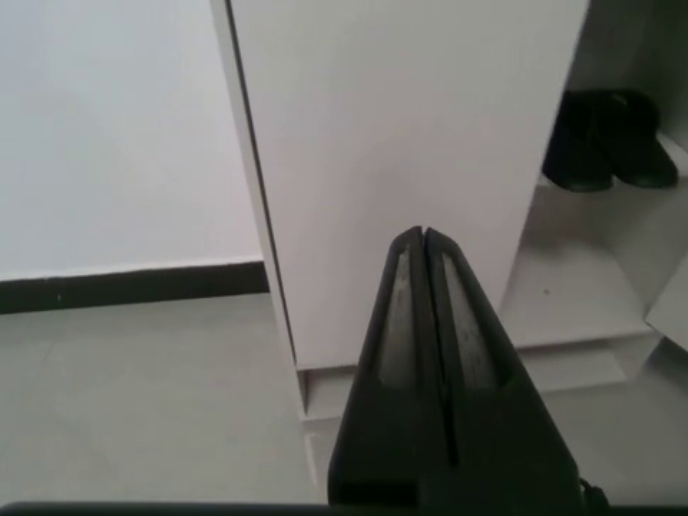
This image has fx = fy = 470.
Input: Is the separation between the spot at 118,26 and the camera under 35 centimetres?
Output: No.
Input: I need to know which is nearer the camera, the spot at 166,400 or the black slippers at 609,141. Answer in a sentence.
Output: The black slippers at 609,141 are nearer.
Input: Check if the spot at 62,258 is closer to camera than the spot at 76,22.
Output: No.
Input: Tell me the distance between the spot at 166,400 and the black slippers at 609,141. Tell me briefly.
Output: Around 73.8 centimetres.
